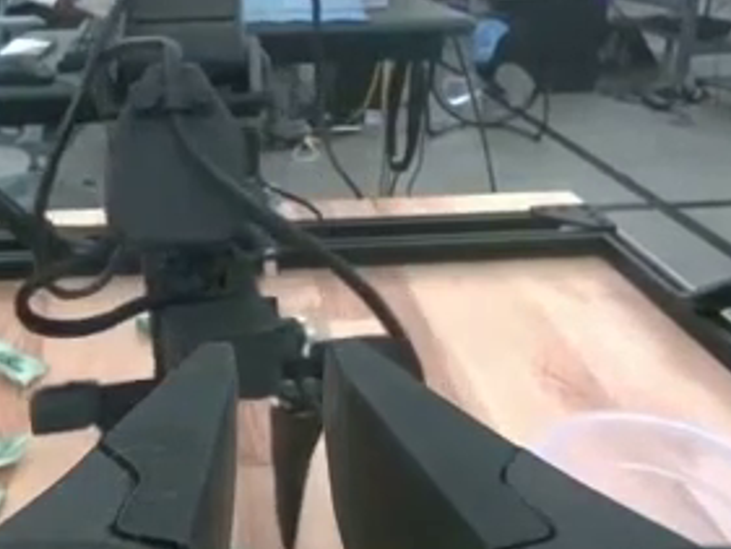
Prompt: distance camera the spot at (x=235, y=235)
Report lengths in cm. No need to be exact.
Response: 36

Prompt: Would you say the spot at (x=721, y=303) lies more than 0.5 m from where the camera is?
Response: Yep

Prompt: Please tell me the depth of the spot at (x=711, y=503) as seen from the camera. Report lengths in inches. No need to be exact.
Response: 18

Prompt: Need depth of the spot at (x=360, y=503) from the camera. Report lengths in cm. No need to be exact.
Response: 9

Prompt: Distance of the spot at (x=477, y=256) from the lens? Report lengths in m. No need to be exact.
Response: 0.84

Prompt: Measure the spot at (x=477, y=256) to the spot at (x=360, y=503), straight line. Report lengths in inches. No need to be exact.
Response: 30

